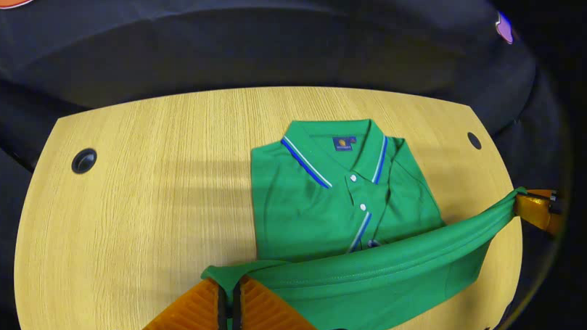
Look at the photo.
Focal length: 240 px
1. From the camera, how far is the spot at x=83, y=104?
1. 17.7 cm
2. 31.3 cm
2. 31.3 cm
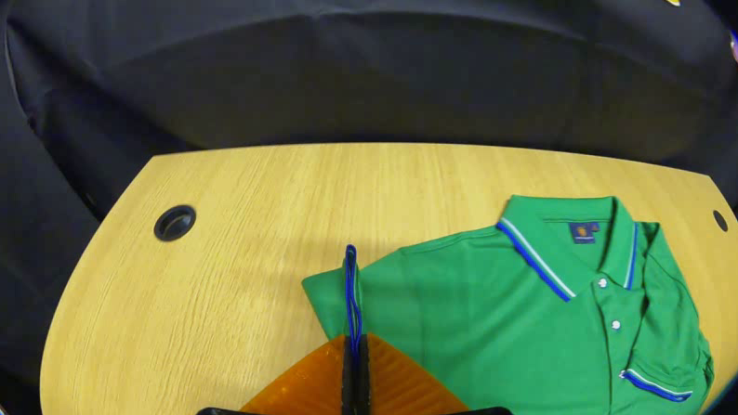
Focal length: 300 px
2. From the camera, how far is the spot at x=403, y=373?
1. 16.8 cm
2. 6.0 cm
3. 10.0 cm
3. 10.0 cm
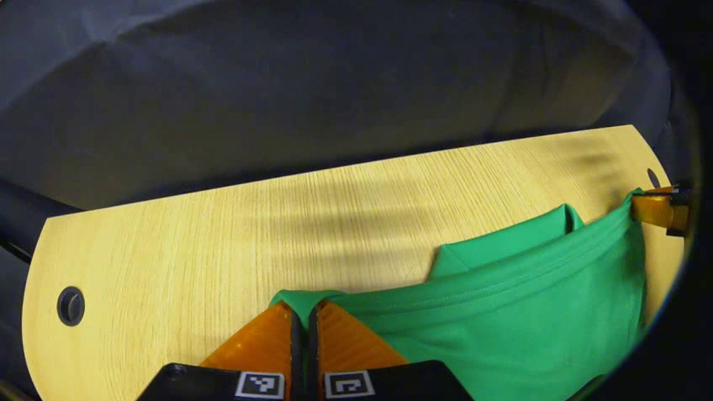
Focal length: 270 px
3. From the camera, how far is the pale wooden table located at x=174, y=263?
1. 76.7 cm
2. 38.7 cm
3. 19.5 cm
3. 19.5 cm
